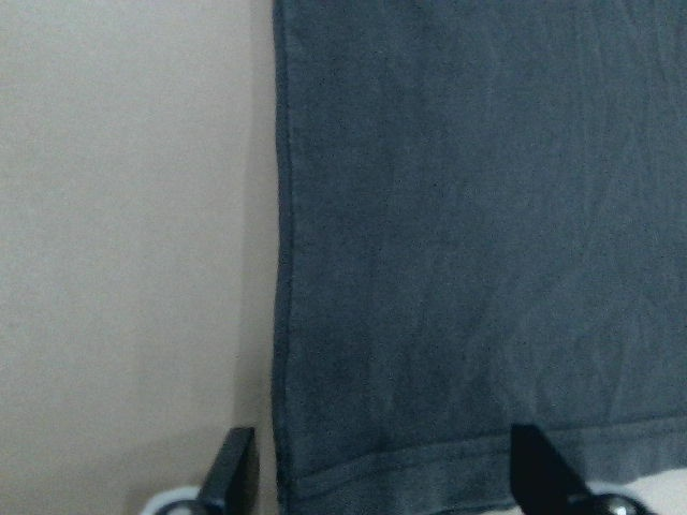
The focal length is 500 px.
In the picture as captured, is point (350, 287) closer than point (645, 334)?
Yes

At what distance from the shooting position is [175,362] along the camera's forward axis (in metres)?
0.16

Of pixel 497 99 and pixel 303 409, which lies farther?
pixel 497 99

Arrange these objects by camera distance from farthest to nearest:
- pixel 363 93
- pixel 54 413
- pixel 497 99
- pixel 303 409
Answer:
1. pixel 497 99
2. pixel 363 93
3. pixel 303 409
4. pixel 54 413

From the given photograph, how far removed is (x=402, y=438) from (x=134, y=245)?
0.382 ft

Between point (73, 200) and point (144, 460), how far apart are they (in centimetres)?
8.5

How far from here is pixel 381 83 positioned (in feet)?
0.65

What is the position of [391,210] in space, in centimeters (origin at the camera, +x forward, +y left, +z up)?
(19.6, -1.9, 1.9)

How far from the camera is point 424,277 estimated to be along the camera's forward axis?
198 mm

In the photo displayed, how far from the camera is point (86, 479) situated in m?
0.15

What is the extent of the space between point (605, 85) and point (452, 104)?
0.302 ft

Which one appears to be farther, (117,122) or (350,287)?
(350,287)

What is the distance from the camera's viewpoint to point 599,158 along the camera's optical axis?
0.788 ft

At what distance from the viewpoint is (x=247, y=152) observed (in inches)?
6.95

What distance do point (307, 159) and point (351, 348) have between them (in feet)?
0.23

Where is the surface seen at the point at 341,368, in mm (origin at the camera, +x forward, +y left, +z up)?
(181, 1, -39)

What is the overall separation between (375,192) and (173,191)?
7.4 centimetres

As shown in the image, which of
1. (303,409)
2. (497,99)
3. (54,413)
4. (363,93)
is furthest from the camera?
(497,99)

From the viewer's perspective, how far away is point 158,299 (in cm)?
16.3

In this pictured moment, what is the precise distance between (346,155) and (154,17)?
0.263ft

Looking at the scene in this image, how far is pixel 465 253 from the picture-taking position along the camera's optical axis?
0.21 meters

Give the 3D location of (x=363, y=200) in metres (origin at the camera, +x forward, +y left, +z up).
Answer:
(0.192, -0.007, 0.023)

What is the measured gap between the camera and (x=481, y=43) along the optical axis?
0.21 m
